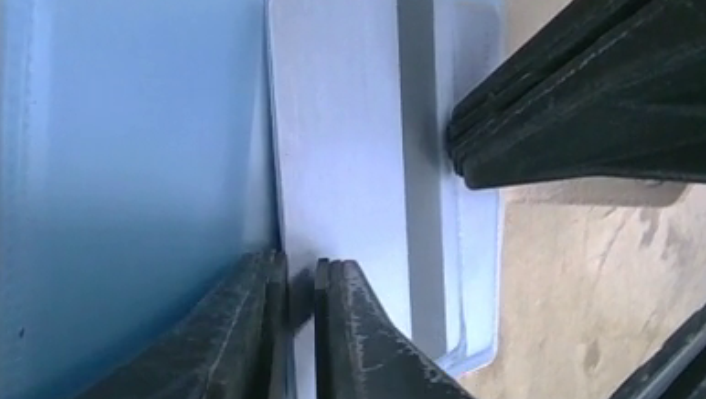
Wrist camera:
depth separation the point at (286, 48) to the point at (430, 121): 3.3 cm
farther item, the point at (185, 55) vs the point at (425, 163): the point at (425, 163)
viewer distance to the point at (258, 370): 10.6 cm
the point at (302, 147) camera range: 14.7 cm
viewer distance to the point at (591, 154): 16.7 cm
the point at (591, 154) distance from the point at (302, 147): 6.3 cm
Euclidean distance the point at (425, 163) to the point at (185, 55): 6.7 cm
